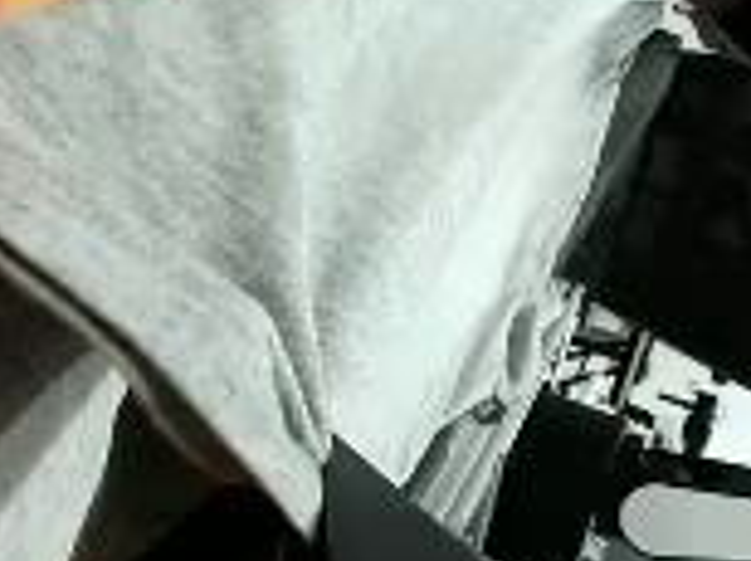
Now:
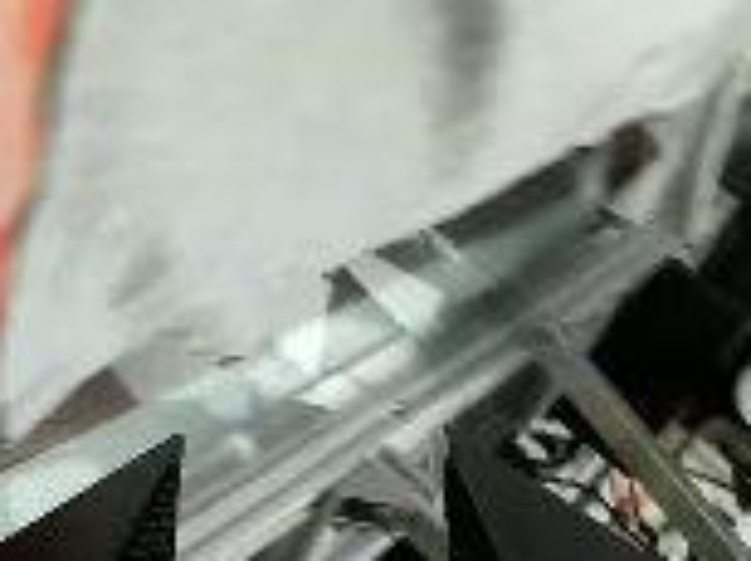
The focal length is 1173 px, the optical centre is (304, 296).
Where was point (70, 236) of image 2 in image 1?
out of view
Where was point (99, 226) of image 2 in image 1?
out of view
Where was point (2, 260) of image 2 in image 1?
out of view
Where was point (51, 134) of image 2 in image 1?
out of view
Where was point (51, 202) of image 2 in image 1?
out of view
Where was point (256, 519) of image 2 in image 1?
out of view
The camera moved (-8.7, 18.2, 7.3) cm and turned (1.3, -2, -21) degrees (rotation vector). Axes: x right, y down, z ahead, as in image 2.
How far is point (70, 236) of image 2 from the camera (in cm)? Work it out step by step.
Same point in image 1: out of view, so can't triangulate
Estimated depth ≈ 30.5 cm
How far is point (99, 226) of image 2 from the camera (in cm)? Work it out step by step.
Same point in image 1: out of view, so can't triangulate
Estimated depth ≈ 31.1 cm
